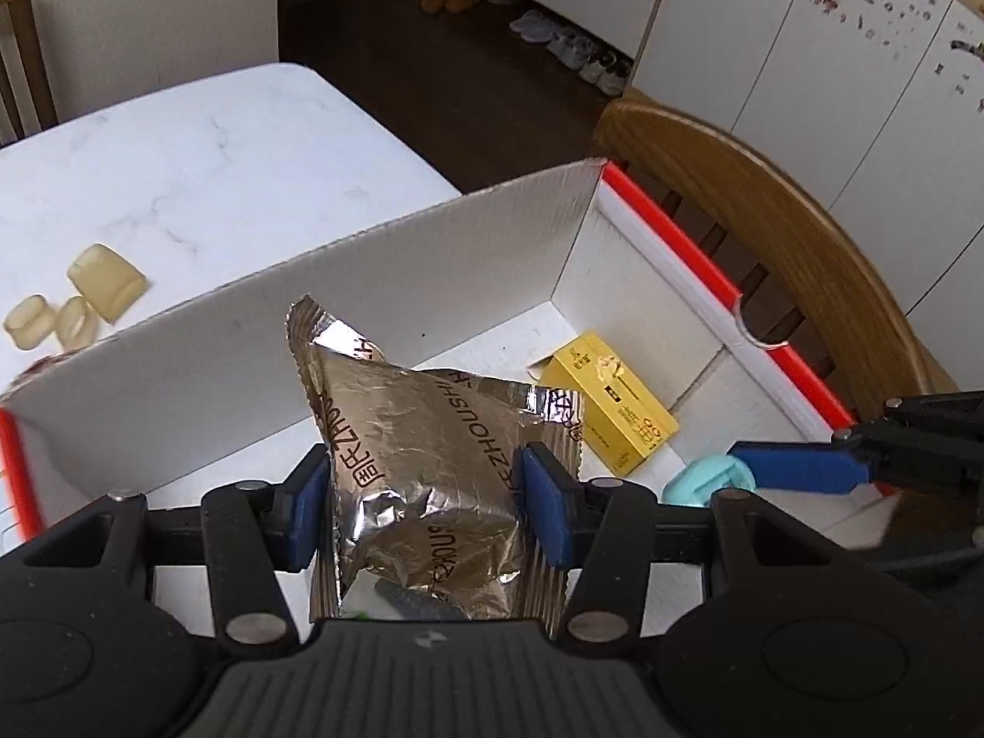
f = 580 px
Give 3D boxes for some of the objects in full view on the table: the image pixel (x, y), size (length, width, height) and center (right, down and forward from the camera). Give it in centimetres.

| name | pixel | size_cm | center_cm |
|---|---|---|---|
| beige plastic cap | [33, 319] | [3.1, 2.3, 1.6] | [-26.6, -2.1, 25.9] |

